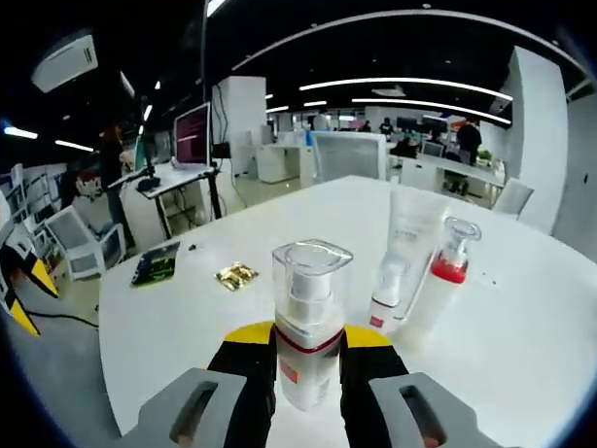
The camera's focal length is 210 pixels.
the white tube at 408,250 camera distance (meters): 0.175
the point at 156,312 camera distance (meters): 0.260
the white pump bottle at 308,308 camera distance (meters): 0.074
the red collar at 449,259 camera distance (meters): 0.146
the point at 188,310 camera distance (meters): 0.274
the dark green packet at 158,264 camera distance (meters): 0.377
